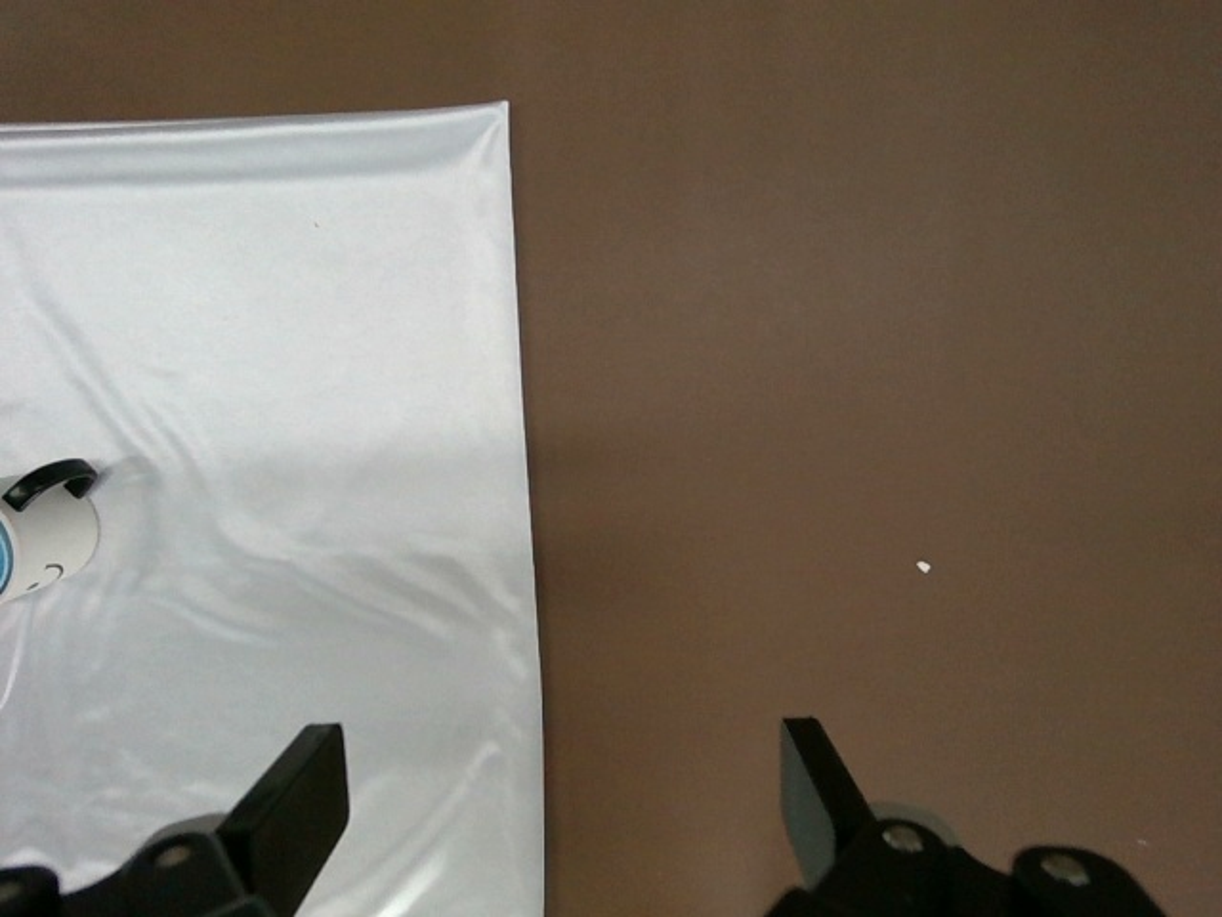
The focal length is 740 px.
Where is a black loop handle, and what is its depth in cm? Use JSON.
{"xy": [73, 472], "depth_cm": 56.2}
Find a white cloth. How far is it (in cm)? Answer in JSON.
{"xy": [260, 314], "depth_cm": 56.1}
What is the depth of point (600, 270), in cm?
54.7
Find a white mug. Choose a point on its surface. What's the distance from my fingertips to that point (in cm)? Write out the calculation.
Where the fingertips would meet: at (566, 730), depth ≈ 16.4 cm
White mug: at (48, 516), depth ≈ 54.1 cm
Forward = object depth - fingertip depth = 54.1 - 16.4 = 37.7 cm
Right of the fingertips ≈ -40.9 cm
Down from the fingertips ≈ -1.9 cm
Total distance = √(forward² + right² + down²) = √(37.7² + (-40.9)² + (-1.9)²) = 55.7 cm
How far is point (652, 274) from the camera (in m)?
0.546
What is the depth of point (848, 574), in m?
0.572
